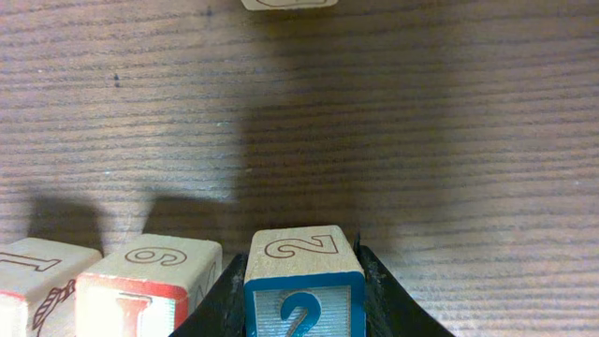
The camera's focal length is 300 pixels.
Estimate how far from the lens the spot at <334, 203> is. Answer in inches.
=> Roughly 4.0 in.
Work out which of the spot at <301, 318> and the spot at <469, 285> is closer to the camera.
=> Going with the spot at <301, 318>.
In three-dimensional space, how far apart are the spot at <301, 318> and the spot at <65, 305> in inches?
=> approx 2.9 in
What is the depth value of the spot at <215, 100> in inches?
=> Depth: 4.0 in.
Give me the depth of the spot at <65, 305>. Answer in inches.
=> It's roughly 3.6 in from the lens.
